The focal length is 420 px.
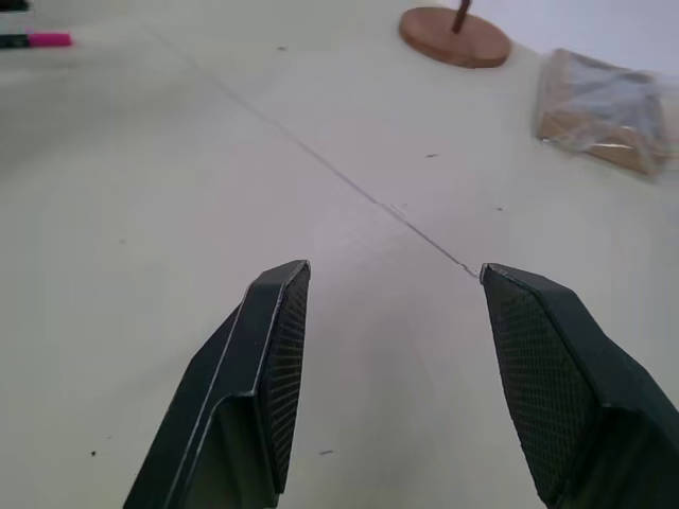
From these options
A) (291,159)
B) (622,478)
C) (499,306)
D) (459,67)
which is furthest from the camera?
(459,67)

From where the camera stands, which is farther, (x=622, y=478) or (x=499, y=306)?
(x=499, y=306)

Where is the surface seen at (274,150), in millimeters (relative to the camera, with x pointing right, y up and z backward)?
(-43, 75, -301)

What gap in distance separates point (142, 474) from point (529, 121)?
41.6 centimetres

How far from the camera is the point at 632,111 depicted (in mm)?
375

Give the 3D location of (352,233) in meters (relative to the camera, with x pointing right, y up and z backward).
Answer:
(0.012, 0.013, -0.260)

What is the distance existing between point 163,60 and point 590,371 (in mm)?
383

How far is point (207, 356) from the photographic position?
0.065m

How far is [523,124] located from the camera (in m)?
0.378

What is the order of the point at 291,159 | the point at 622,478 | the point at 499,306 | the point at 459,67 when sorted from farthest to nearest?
the point at 459,67 → the point at 291,159 → the point at 499,306 → the point at 622,478

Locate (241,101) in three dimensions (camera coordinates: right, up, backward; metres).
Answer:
(-0.073, 0.121, -0.330)

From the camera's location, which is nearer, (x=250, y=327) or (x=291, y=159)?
(x=250, y=327)

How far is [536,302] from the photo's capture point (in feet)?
0.239

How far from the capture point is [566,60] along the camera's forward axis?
433 mm

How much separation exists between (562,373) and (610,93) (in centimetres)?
43.6

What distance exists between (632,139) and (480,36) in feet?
0.672

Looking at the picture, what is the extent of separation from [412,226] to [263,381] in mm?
221

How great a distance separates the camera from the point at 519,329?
0.080m

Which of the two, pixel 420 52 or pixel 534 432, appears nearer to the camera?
pixel 534 432

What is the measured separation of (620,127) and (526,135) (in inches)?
2.99

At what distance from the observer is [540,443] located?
7.1cm

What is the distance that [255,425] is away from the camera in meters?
0.061

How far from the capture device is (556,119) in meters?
0.359
